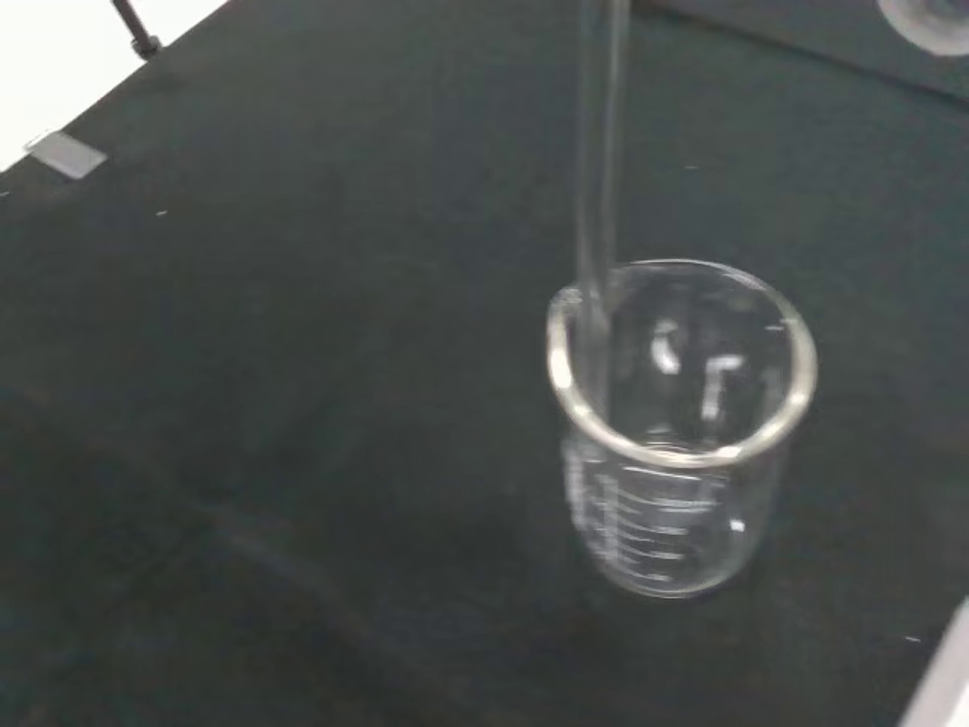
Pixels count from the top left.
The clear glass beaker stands 3.9 in high.
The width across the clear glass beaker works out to 2.2 in.
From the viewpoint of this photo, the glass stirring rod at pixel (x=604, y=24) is 20.1 in away.
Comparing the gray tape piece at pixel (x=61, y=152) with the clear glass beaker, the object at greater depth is the gray tape piece.
